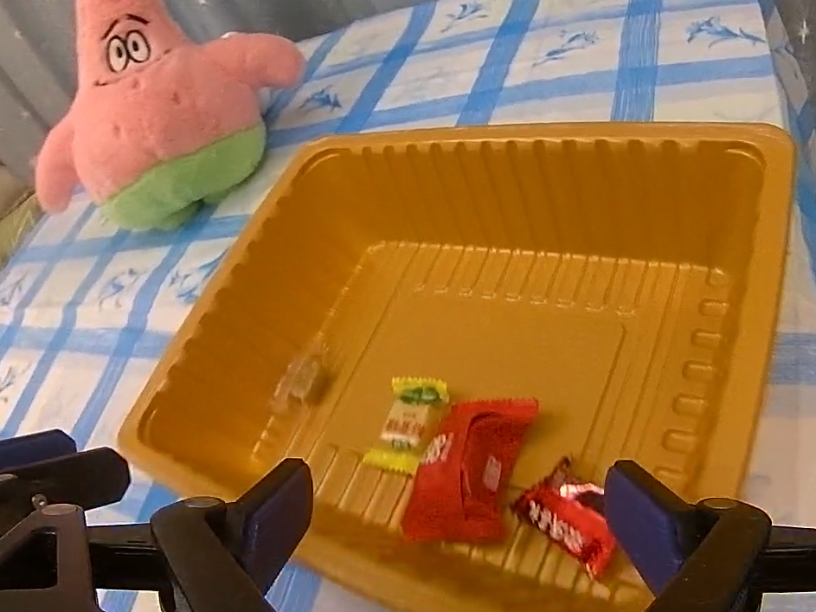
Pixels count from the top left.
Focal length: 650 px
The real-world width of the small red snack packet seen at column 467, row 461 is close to 3.5 cm.
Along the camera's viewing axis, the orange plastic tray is 31.6 cm out.
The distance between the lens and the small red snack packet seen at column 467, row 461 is 25.1 cm.
